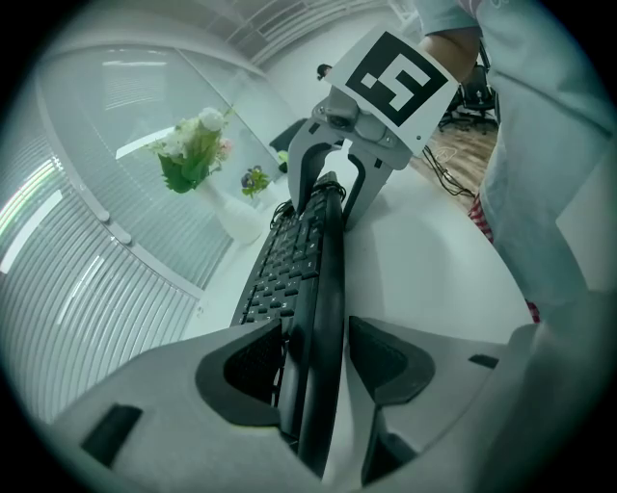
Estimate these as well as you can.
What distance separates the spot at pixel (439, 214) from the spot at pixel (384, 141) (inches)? ~3.8 inches.
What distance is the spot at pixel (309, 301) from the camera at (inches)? ~3.8 inches.
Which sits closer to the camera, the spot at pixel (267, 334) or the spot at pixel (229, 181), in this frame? The spot at pixel (267, 334).
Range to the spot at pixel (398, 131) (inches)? ~3.2 inches.
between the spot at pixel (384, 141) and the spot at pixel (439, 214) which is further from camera The spot at pixel (439, 214).
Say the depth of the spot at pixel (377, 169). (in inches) ~5.0 inches.
